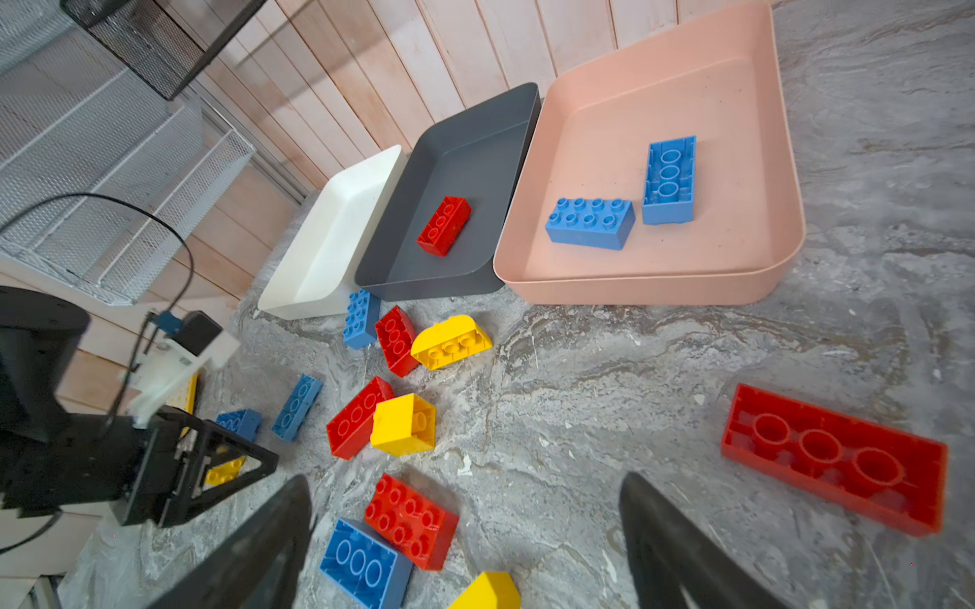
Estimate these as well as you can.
How far the fingers are from the blue brick @ column 363, row 565? Give it in mm. Number only. 183
relative position of the dark grey tray @ column 465, row 161 wrt fingertips in gripper coords
Give it in mm. Number only. Use signs: + is right and up and forward. 8, 33, 441
